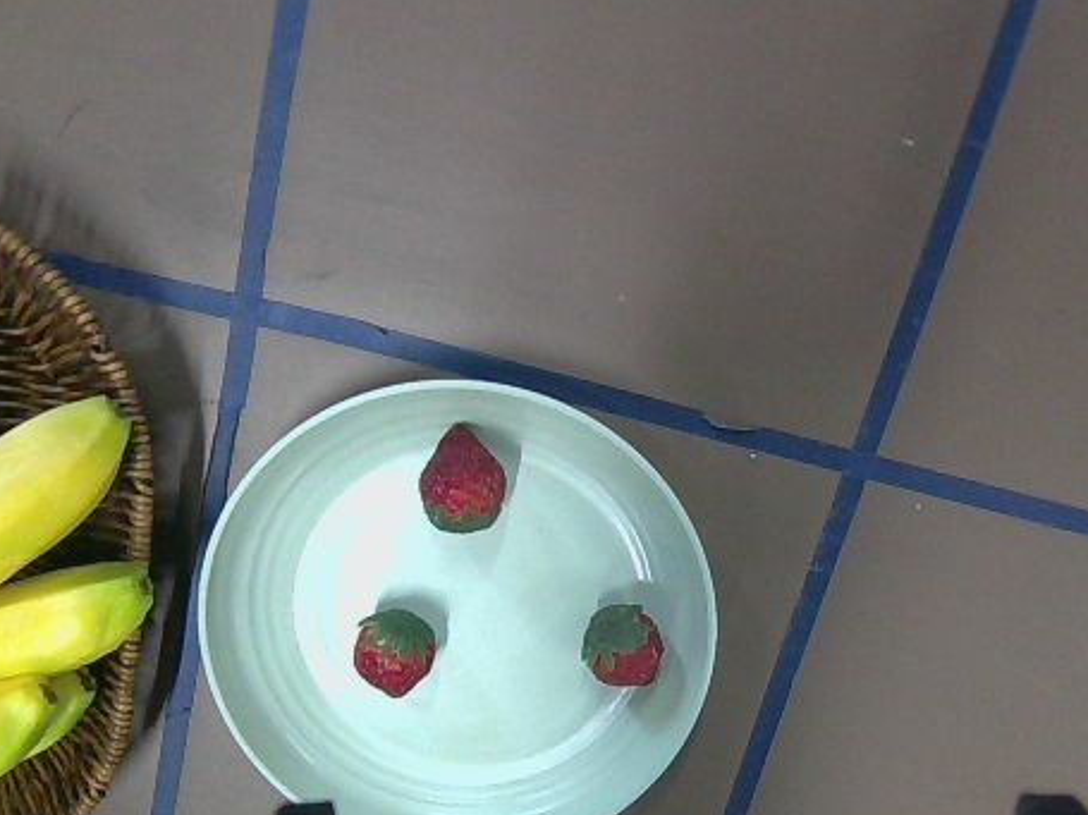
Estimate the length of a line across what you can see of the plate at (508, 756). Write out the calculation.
Actual size ≈ 19.6 cm
Opposite edges: (199, 620), (716, 620)
Size in pixels = 716 − 199 = 517 px
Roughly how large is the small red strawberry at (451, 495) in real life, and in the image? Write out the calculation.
Actual size ≈ 3.2 cm
Opposite edges: (430, 517), (492, 455)
Size in pixels = √((492 − 430)² + (517 − 455)²) = 88 px
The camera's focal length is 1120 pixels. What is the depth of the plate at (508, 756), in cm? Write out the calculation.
Depth = focal length × actual size ÷ size in pixels = 1120 × 19.6 ÷ 517 = 42.5 cm
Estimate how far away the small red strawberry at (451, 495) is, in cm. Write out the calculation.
Depth = focal length × actual size ÷ size in pixels = 1120 × 3.2 ÷ 88 = 40.7 cm
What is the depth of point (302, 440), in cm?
40.2
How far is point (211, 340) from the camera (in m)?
0.416
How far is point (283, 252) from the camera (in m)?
0.406
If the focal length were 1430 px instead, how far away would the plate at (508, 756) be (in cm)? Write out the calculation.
Depth = focal length × actual size ÷ size in pixels = 1430 × 19.6 ÷ 517 = 54.2 cm
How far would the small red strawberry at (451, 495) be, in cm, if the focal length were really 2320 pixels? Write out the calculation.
Depth = focal length × actual size ÷ size in pixels = 2320 × 3.2 ÷ 88 = 84.4 cm
